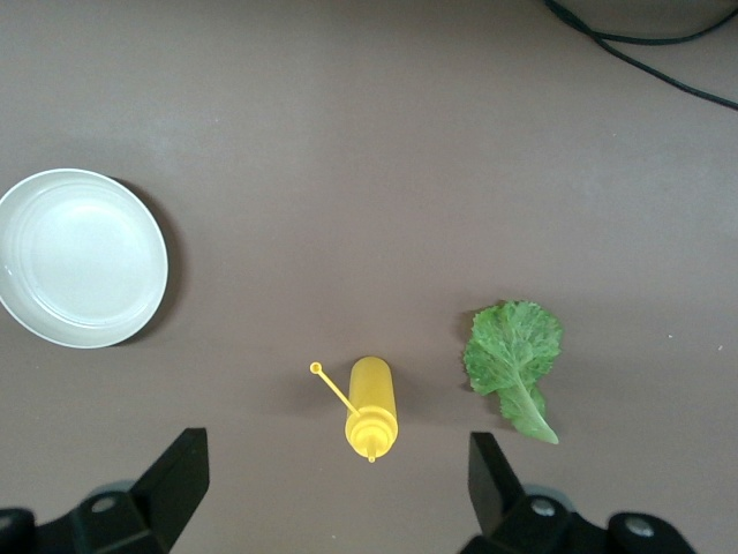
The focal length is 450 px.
The distance between the lens and the point at (230, 117) is 19.2 inches.
Behind the point at (352, 420), at a greater camera distance, sits the point at (626, 323), by 5.1 inches.
As far as I can tell, the point at (462, 367) is 21.1 inches from the camera.
The point at (612, 232) is at a depth of 20.2 inches.
